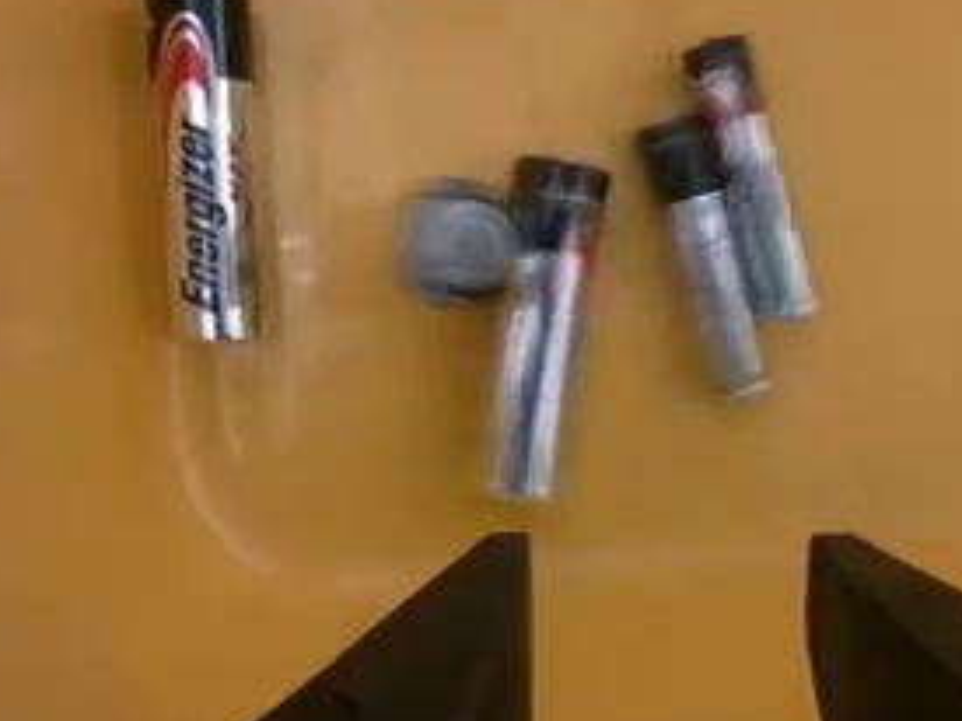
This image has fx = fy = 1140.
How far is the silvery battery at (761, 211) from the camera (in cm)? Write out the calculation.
Real span ≈ 4.4 cm
Edges: (712, 40), (791, 316)
Apparent span = √((791 − 712)² + (316 − 40)²) = 287 px
Distance from the camera = focal length × real span / apparent span = 1140 × 4.4 / 287 = 17.5 cm
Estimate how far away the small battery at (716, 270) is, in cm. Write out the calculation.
Real span ≈ 4.4 cm
Edges: (669, 124), (757, 394)
Apparent span = √((757 − 669)² + (394 − 124)²) = 284 px
Distance from the camera = focal length × real span / apparent span = 1140 × 4.4 / 284 = 17.7 cm
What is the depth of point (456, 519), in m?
0.179
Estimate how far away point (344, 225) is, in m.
0.173
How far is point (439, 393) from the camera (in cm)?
17.7
